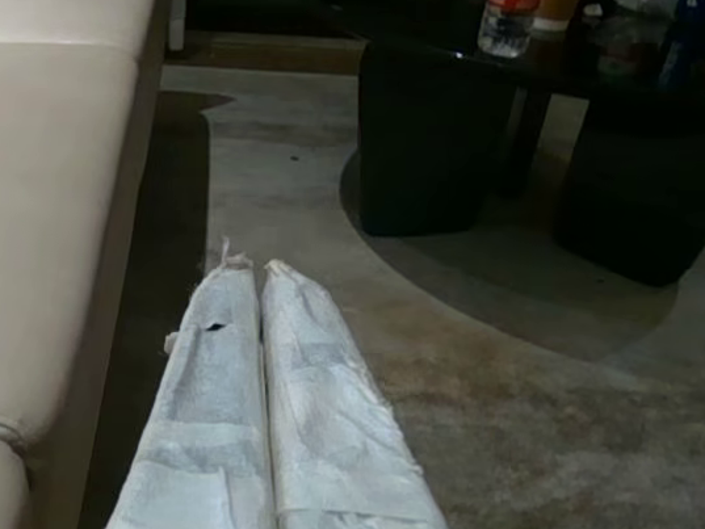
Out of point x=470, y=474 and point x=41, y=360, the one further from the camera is point x=470, y=474.
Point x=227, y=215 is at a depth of 163cm.
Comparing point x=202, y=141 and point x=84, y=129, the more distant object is point x=202, y=141.
